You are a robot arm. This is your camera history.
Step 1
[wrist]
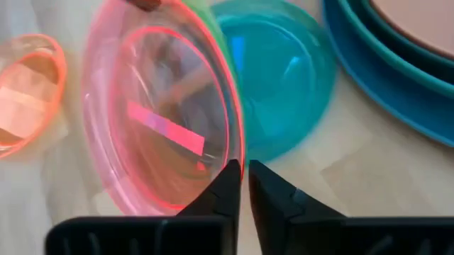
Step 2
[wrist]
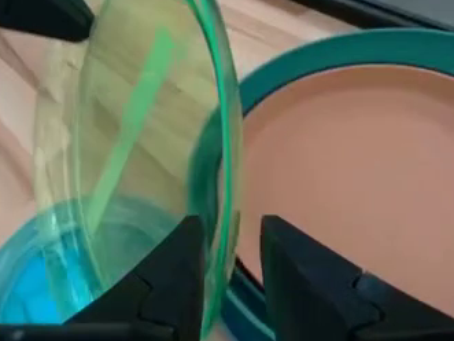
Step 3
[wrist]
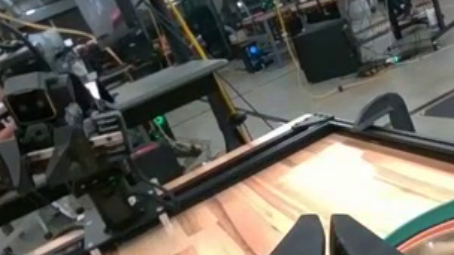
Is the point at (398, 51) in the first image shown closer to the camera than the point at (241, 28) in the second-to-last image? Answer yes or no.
Yes.
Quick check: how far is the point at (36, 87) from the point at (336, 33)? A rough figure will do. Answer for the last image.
154 inches.
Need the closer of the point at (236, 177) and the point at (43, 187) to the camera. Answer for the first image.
The point at (236, 177).
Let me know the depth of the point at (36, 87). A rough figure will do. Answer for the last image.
22 inches.
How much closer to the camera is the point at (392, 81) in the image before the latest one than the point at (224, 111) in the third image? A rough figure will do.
45 inches.
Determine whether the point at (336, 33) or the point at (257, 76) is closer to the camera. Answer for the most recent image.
The point at (336, 33).
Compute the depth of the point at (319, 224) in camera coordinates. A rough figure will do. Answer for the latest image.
4 inches.
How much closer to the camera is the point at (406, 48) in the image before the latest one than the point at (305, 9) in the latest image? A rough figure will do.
167 inches.
